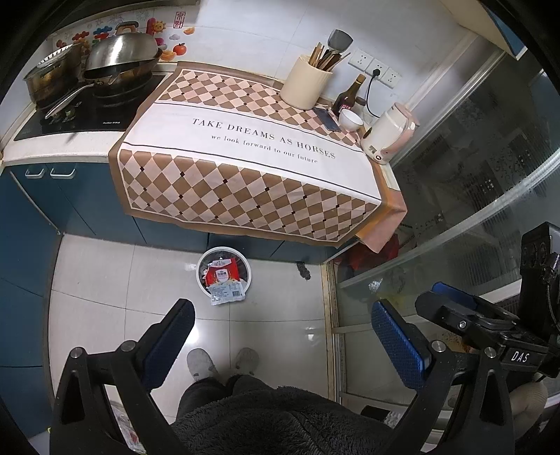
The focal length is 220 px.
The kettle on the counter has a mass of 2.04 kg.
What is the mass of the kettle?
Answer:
The kettle has a mass of 2.04 kg.
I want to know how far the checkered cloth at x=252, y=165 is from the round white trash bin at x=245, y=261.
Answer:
Somewhere around 536 millimeters.
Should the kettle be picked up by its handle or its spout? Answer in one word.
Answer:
Handle
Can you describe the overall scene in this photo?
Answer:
This is a kitchen with dark blue cabinets, a light tiled floor and a counter partly covered by a brown and white checkered cloth. Metal cookware sits on a black stove at the left, and utensils, a bottle and a kettle stand toward the right of the counter. Black gripper parts and someone's feet in grey footwear are visible in the lower part of the view.
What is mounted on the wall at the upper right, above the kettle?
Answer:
White electrical outlets
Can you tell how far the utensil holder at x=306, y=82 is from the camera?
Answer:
644 millimeters or so.
